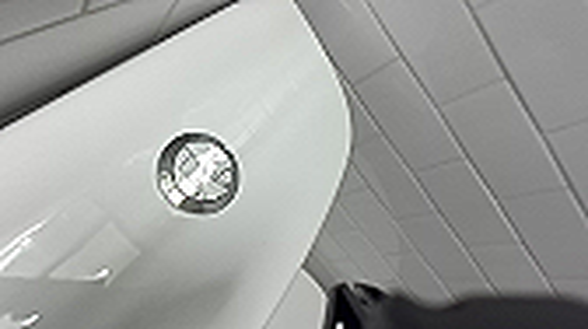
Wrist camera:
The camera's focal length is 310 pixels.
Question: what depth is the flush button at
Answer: 21.5cm, roughly.

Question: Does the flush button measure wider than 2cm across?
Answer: yes

